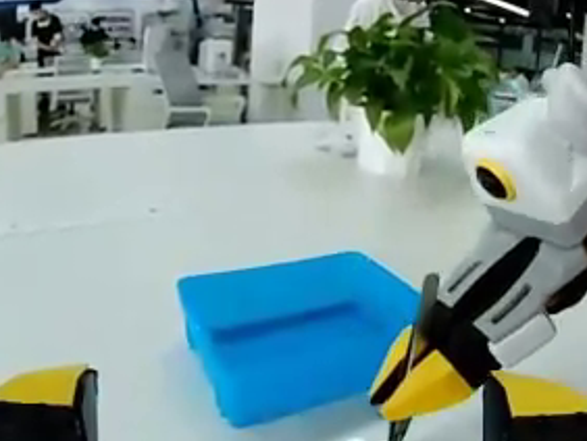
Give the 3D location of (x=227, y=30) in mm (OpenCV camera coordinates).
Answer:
(-789, -2248, 4834)

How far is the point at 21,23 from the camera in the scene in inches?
157.58

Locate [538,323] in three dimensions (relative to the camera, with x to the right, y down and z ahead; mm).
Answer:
(117, 53, 185)

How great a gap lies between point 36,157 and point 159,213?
436 millimetres

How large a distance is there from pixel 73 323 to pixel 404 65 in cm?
59.9

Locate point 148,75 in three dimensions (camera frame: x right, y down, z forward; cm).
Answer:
(-91.5, -89.0, 254.6)

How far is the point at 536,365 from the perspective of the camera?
319 millimetres

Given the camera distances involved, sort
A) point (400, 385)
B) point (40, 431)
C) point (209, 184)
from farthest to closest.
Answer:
point (209, 184) → point (400, 385) → point (40, 431)

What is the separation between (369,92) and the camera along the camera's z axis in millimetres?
732

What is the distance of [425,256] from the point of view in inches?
20.12

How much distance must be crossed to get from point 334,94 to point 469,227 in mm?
371

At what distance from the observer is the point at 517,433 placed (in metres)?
0.078

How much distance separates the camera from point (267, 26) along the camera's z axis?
10.853ft

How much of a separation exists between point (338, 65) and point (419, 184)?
0.866 ft

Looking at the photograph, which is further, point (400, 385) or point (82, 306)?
point (82, 306)

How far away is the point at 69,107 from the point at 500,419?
492.3 cm

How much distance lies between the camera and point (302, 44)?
2967 mm

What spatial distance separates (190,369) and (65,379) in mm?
230

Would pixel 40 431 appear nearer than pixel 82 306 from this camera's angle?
Yes

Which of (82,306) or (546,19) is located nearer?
(82,306)

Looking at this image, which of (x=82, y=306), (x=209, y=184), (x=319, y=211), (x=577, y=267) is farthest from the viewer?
(x=209, y=184)

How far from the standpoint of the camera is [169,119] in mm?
2338

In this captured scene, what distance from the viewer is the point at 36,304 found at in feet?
1.168
